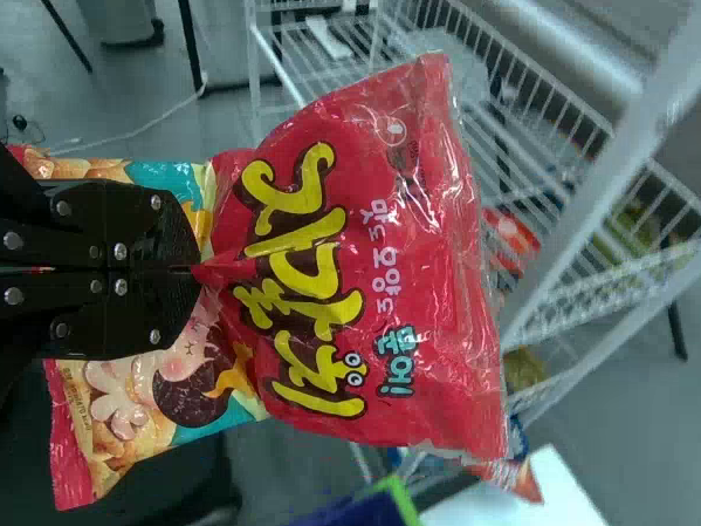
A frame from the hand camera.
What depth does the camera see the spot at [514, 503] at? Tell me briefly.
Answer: Its depth is about 82.4 cm.
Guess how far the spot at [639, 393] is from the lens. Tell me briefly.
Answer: About 113.1 cm.
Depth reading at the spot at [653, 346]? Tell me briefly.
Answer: That's 122.2 cm.
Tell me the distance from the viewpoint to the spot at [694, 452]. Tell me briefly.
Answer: Around 105.4 cm.
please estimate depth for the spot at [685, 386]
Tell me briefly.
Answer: Looks like 115.5 cm.
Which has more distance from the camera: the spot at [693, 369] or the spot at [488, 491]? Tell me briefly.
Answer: The spot at [693, 369] is further.
